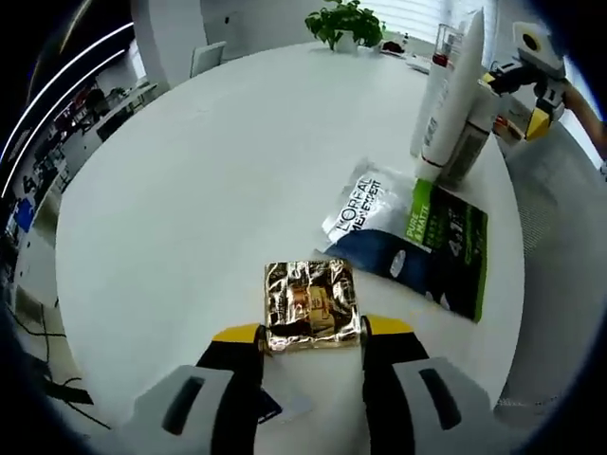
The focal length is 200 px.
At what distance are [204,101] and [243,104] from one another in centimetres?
14.9

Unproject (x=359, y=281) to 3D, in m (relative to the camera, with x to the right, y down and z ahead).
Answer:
(0.036, 0.037, 0.134)

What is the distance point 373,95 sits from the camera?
31.3 cm

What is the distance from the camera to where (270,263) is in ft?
0.474

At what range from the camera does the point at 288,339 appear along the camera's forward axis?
109 mm

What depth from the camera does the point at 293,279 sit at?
0.429 feet

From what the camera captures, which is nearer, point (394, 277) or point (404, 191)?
point (394, 277)

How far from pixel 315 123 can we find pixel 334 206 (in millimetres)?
145

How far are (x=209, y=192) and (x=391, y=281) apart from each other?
0.610 feet

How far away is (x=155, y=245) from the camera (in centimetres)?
15.6

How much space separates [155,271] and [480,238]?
31.0cm

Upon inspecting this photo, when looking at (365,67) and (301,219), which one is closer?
(301,219)

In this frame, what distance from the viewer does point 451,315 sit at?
11.2 cm

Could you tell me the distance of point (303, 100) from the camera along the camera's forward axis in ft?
0.977

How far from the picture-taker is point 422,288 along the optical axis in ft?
0.410

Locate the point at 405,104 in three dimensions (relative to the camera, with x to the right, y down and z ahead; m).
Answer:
(0.183, -0.231, 0.294)

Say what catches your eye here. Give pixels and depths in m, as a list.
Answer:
- white table (190, 171): 0.210 m
- flat gold foil sachet (310, 303): 0.121 m

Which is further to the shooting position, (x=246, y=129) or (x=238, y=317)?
(x=246, y=129)
